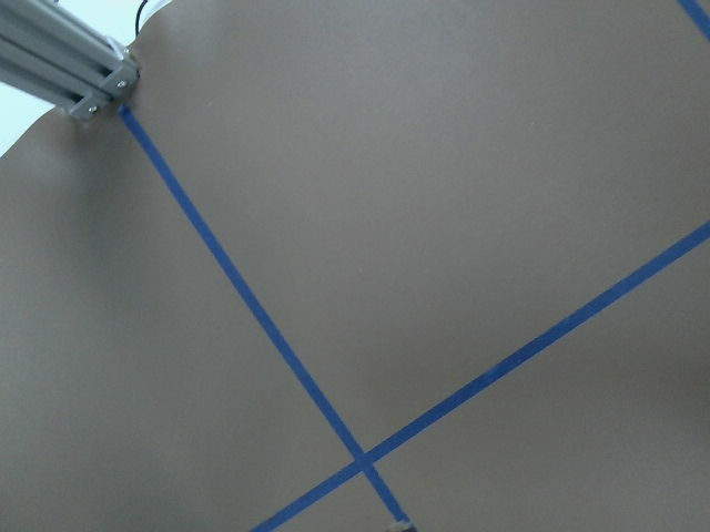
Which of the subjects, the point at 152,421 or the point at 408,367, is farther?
the point at 152,421

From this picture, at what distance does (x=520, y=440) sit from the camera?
0.394 m

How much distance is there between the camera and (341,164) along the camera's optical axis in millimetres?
416

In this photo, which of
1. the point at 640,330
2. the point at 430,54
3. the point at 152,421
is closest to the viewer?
the point at 640,330

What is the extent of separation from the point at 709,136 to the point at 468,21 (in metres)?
0.197

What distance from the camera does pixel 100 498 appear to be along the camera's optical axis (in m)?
0.451

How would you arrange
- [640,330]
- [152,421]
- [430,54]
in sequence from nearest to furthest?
[640,330]
[430,54]
[152,421]

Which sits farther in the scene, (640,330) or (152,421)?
(152,421)

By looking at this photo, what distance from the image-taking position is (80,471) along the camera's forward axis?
0.454 meters

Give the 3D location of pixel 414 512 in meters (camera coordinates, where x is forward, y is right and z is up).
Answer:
(0.407, 0.047, -0.198)

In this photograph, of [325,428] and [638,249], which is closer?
[638,249]

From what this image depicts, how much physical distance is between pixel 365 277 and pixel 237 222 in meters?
0.118

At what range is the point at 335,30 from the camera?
1.366ft

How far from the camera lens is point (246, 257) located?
1.408ft

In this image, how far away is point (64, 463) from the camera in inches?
17.97

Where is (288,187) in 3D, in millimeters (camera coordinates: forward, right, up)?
(423, -55, 63)

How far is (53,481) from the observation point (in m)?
0.458

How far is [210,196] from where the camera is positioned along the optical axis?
1.424 ft

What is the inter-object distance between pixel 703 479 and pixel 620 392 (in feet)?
0.278

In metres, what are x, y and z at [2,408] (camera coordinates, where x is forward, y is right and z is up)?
(0.466, -0.323, -0.132)

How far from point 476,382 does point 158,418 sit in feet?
0.890

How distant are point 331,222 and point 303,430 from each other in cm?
17.3

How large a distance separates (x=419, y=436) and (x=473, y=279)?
0.131 metres
